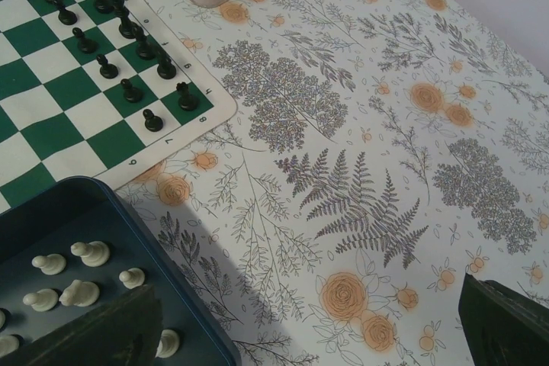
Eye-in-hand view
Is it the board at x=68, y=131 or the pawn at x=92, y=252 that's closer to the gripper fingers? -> pawn
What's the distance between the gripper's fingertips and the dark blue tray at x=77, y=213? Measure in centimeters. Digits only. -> 25.2
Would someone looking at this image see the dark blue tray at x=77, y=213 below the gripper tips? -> no
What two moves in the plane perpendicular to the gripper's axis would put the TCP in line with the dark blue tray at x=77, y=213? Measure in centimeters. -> left 19.4 / down 6.0
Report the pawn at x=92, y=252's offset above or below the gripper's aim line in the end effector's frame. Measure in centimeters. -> down 7.7
